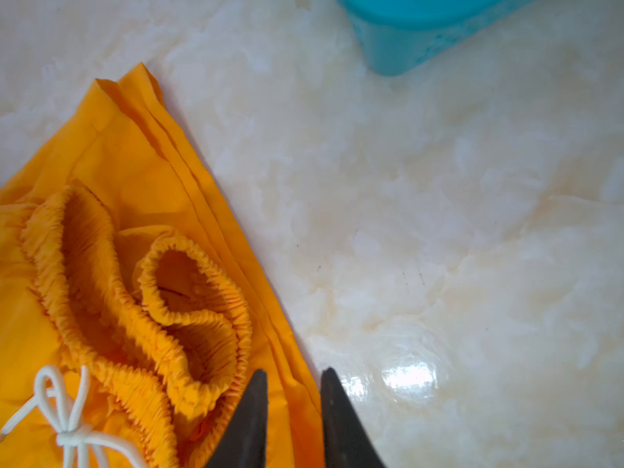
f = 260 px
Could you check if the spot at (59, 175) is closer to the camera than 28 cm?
yes
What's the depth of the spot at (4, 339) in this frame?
14.6 cm
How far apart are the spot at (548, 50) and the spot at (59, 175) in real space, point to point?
31.5 cm
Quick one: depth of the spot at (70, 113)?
20.2 cm
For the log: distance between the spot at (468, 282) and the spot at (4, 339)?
29.0 cm
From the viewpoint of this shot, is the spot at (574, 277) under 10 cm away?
no
